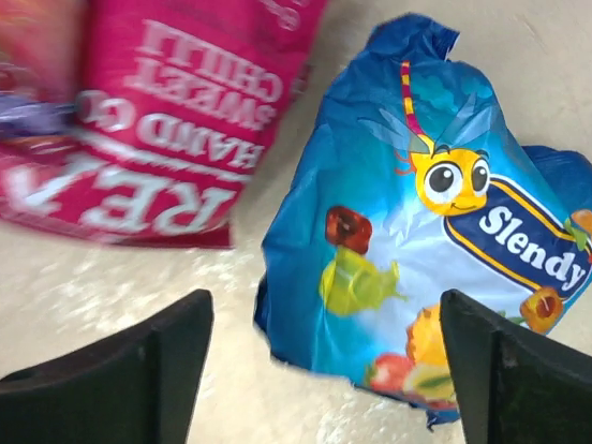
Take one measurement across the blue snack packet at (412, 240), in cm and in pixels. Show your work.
Physical size ≈ 14.4 cm
Opposite edges: (306, 369), (506, 127)
Apparent size = sqrt((506 - 306)^2 + (369 - 127)^2) = 314 px
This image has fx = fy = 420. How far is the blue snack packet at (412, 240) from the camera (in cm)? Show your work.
Distance from the camera = focal length * physical size / apparent size = 420 * 14.4 / 314 = 19.3 cm
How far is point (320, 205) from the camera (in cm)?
18.1
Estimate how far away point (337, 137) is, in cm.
17.9
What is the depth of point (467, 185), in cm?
18.4
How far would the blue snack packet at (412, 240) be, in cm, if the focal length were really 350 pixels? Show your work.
Distance from the camera = focal length * physical size / apparent size = 350 * 14.4 / 314 = 16.1 cm
